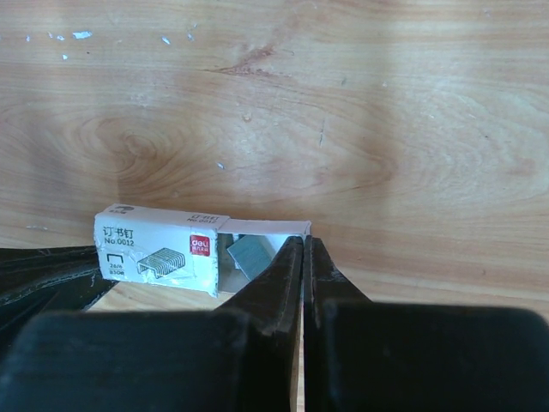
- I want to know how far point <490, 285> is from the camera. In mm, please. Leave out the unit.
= 147
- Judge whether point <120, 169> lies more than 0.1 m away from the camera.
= yes
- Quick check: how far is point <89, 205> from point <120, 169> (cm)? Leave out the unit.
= 2.8
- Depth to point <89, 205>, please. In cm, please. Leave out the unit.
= 18.7
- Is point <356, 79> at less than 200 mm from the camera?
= yes
